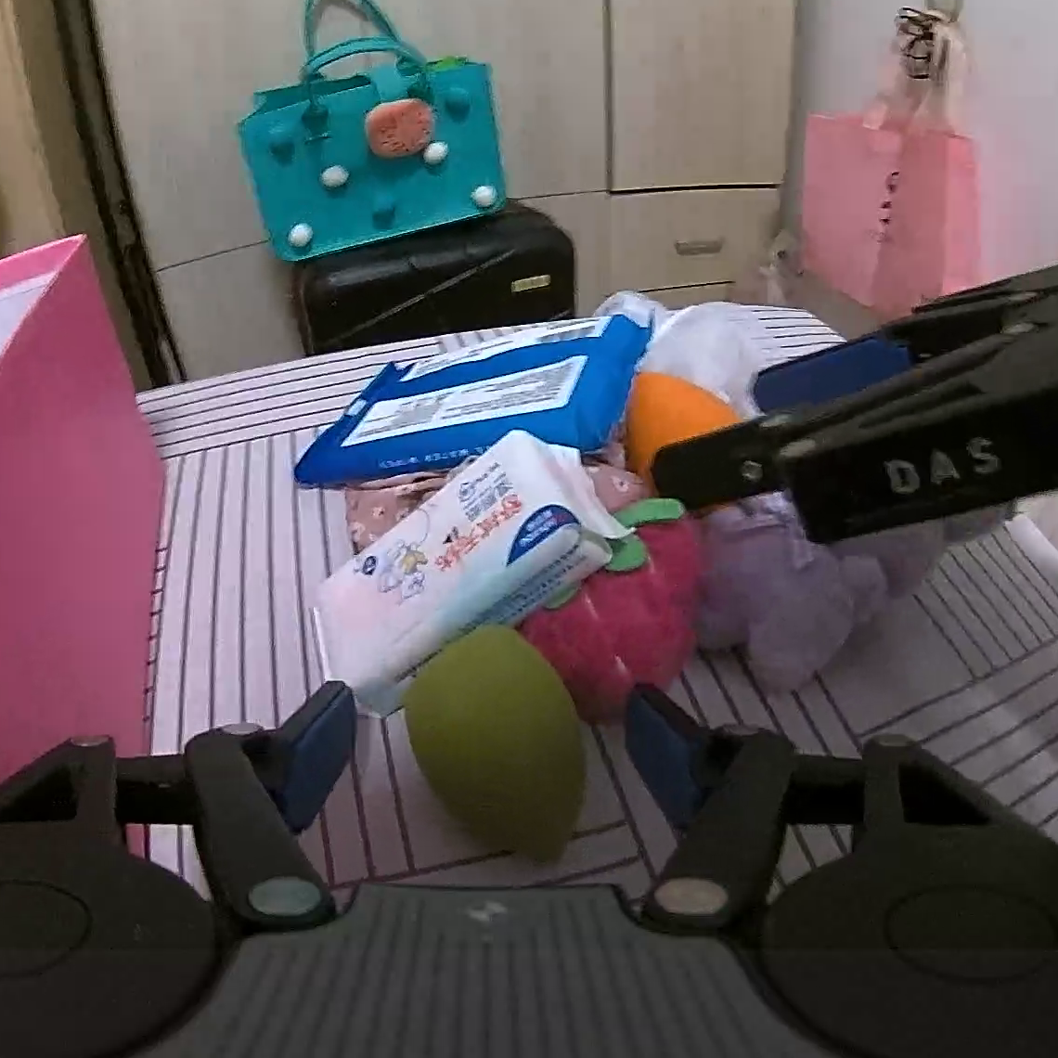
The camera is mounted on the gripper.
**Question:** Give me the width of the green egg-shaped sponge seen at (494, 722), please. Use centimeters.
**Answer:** Around 3.8cm across.

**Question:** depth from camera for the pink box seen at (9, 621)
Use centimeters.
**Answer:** Close to 11.9cm.

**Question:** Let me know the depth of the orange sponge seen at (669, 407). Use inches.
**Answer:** 8.4in from the camera.

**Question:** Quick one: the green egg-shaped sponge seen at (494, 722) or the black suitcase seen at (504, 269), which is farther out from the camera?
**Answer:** I think the black suitcase.

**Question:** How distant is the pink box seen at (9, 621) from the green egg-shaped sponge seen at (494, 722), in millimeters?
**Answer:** The distance is about 109mm.

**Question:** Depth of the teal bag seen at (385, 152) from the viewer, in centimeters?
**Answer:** 69.2cm from the camera.

